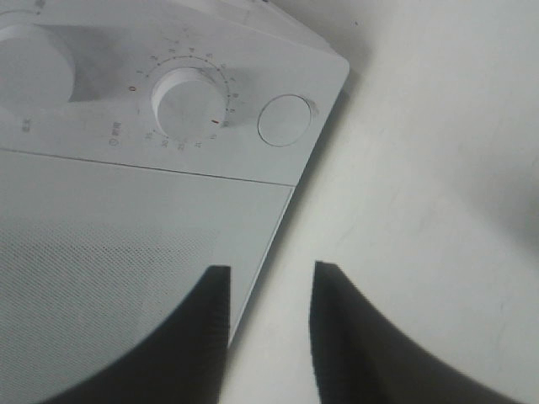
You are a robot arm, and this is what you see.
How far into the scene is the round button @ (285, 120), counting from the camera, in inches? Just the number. 10.3
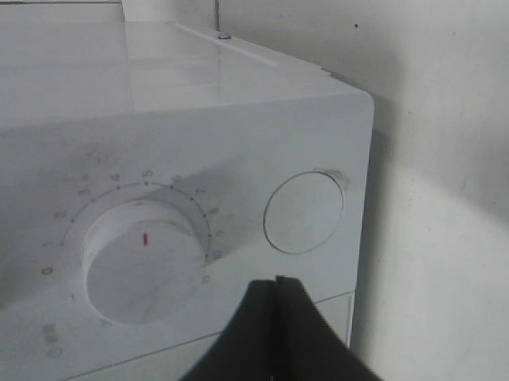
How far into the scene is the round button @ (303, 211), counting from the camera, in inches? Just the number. 6.8
